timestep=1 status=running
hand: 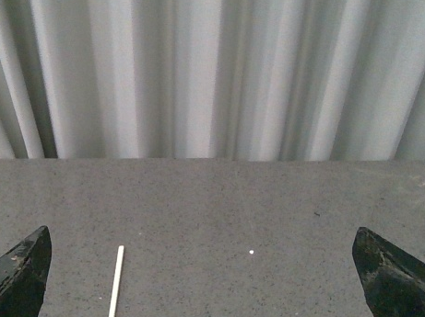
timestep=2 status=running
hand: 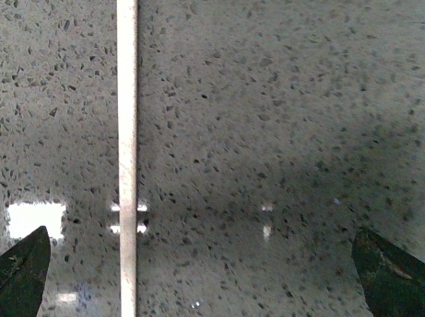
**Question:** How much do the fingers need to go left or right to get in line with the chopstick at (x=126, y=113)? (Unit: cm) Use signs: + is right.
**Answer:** -2.1

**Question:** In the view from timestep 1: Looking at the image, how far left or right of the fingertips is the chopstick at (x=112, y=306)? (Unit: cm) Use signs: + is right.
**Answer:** -6.6

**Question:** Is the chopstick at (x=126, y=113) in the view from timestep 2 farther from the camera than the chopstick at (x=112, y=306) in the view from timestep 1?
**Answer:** No

